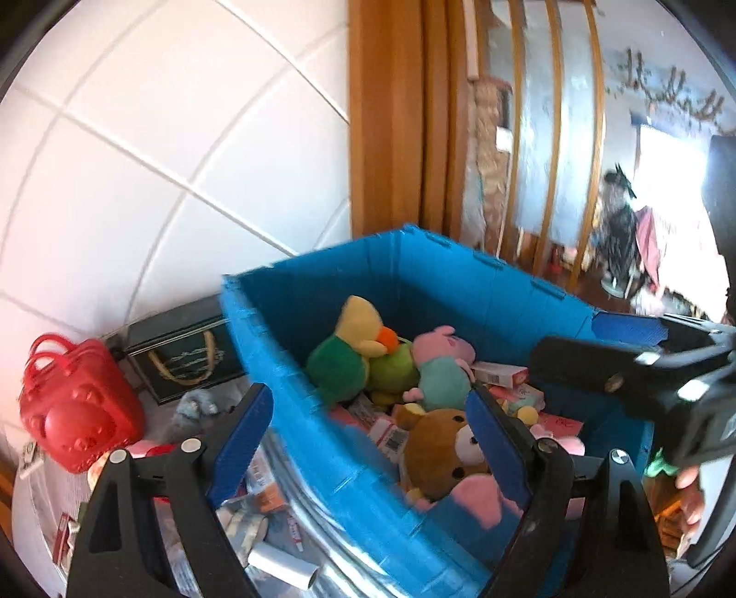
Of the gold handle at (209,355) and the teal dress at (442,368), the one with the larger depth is the gold handle.
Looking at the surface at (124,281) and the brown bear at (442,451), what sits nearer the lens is the brown bear at (442,451).
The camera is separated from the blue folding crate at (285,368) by 9 inches.
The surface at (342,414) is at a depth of 16 inches.
